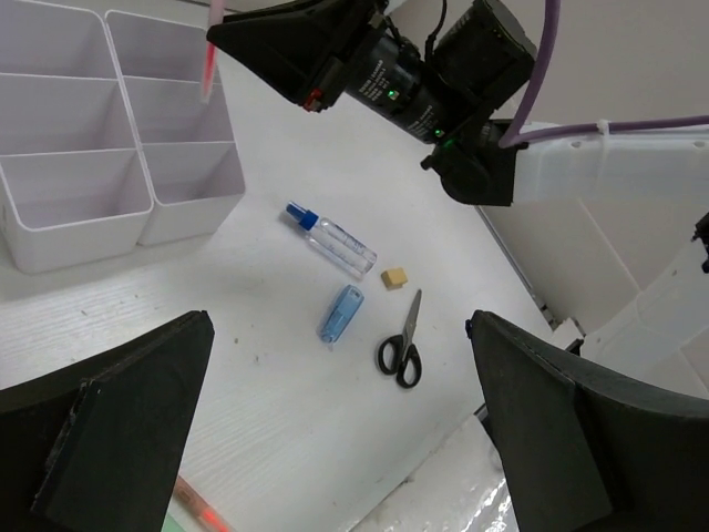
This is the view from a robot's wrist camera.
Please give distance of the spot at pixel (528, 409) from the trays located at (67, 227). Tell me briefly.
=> Approximately 33.4 cm.
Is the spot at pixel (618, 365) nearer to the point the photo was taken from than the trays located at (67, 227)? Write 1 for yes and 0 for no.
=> 0
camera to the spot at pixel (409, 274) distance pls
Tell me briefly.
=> It's about 62.4 cm away.
